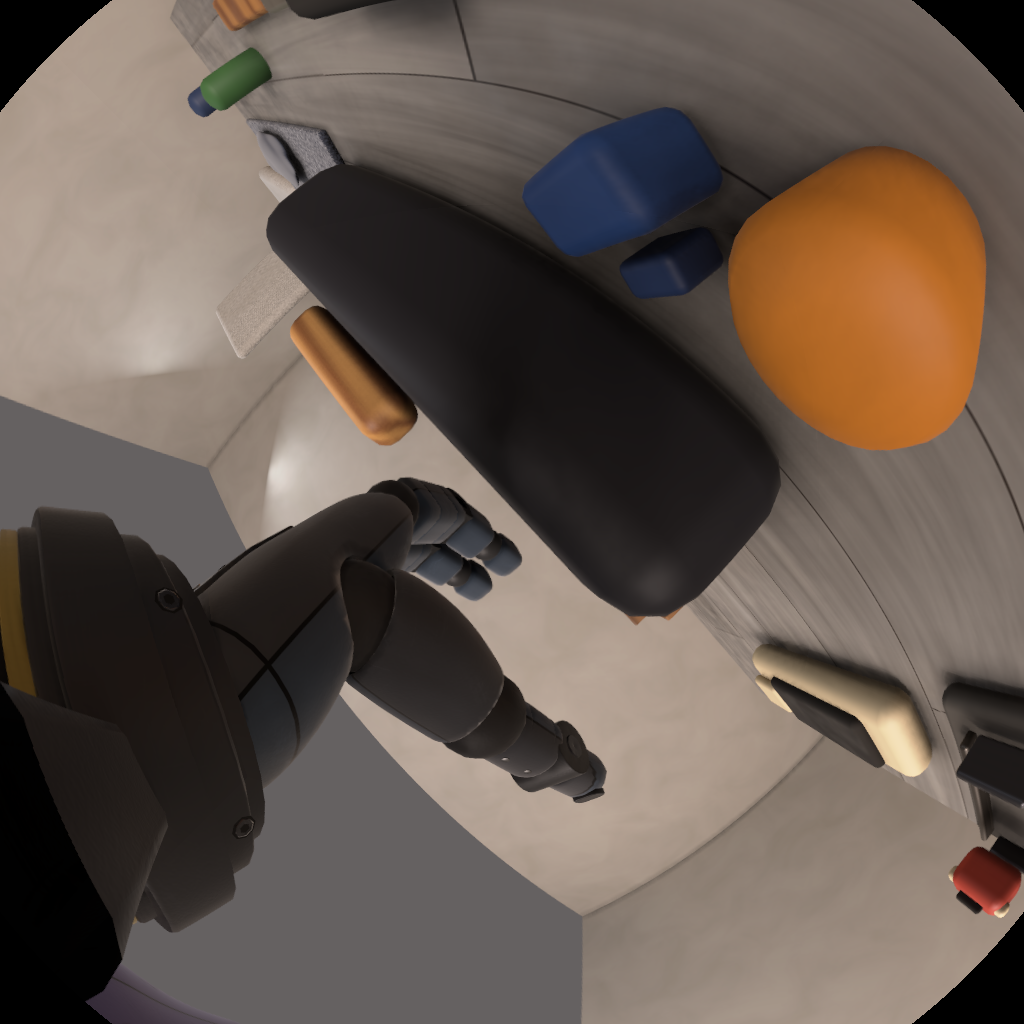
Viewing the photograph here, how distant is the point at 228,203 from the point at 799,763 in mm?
4801

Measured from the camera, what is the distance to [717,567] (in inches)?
6.05

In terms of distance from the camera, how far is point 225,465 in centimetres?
256.0

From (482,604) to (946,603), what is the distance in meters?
2.14

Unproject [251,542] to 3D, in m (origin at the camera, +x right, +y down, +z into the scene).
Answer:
(-1.903, 0.223, 2.421)

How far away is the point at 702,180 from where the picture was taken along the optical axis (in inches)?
2.91

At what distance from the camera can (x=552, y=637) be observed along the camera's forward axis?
2.07 m

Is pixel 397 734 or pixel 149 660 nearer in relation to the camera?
pixel 149 660

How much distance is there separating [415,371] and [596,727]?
89.04 inches

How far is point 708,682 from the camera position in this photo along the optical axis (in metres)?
1.91

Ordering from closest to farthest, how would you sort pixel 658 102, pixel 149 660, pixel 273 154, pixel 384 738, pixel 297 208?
pixel 149 660
pixel 658 102
pixel 297 208
pixel 273 154
pixel 384 738

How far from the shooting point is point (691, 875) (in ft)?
5.01

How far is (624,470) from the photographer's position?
15.3 centimetres

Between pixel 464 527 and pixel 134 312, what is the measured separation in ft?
8.65

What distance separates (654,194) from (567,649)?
216.6cm

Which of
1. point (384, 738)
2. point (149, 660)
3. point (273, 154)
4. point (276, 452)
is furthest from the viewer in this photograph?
point (276, 452)

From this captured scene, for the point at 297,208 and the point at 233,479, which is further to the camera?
the point at 233,479

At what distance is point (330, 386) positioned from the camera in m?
0.32

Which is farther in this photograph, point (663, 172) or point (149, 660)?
point (663, 172)

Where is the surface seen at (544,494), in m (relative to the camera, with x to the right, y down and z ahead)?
(0.014, -0.007, 0.166)

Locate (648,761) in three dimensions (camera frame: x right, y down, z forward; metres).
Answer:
(0.803, 1.468, 1.886)

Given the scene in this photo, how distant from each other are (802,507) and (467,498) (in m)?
2.11

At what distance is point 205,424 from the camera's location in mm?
2292
